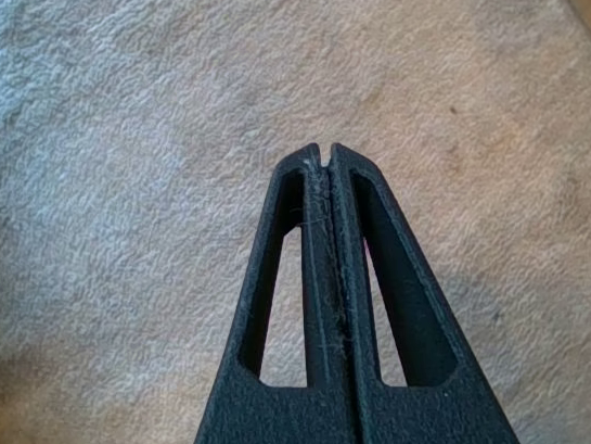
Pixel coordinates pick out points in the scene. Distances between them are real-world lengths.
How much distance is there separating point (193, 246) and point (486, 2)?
0.354 m

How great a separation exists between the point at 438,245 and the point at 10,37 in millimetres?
438

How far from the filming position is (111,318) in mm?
640

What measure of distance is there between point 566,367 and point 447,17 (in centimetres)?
34.1

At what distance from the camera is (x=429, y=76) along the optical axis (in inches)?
25.94

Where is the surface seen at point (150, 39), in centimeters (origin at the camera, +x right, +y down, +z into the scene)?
(-13.5, -16.8, 64.4)

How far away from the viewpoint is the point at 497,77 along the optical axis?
66.3 centimetres

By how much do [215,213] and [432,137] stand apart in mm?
212

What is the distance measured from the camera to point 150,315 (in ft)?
2.107

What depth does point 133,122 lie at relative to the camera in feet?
2.107

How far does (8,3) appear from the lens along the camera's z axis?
63.6cm

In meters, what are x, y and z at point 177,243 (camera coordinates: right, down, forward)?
(-0.109, 0.020, 0.644)

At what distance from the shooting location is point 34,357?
63.6 centimetres

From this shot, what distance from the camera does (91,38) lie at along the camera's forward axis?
640 mm

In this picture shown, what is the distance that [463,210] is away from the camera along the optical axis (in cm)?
66.0

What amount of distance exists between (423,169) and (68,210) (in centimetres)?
32.7

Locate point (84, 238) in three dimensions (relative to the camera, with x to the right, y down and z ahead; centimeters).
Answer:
(-19.4, 1.5, 63.9)

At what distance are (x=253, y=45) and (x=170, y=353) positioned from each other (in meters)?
0.292
